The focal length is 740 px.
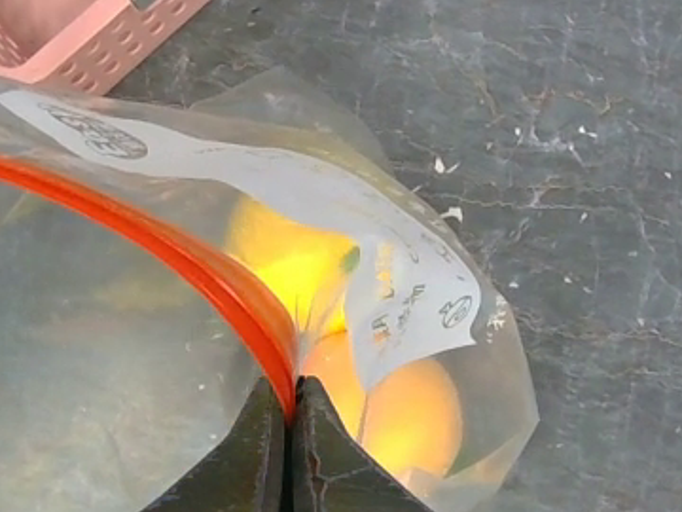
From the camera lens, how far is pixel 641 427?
1.196 ft

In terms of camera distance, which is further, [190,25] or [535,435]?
[190,25]

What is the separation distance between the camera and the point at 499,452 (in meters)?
0.365

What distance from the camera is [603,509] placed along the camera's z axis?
361 millimetres

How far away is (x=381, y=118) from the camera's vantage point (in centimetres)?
38.3

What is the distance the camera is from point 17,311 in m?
0.380

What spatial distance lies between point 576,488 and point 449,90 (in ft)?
0.681

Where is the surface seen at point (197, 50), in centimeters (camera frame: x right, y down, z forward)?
(-7.5, -10.7, 38.9)

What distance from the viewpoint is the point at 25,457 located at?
1.223ft

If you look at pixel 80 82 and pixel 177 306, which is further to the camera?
pixel 177 306

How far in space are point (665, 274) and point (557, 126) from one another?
9.0 centimetres

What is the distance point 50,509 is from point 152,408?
76 mm

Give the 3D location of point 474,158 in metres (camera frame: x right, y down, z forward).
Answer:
(0.067, -0.048, 0.379)

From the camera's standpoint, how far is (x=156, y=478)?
1.213ft

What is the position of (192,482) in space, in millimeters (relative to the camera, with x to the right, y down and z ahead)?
(-19, 28, 90)

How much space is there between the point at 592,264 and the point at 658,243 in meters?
0.034

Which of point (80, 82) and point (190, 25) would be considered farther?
point (190, 25)

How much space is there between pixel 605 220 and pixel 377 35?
147 millimetres

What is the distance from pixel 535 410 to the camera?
0.367 metres

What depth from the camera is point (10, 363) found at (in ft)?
1.239

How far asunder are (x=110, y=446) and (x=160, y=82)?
191 millimetres
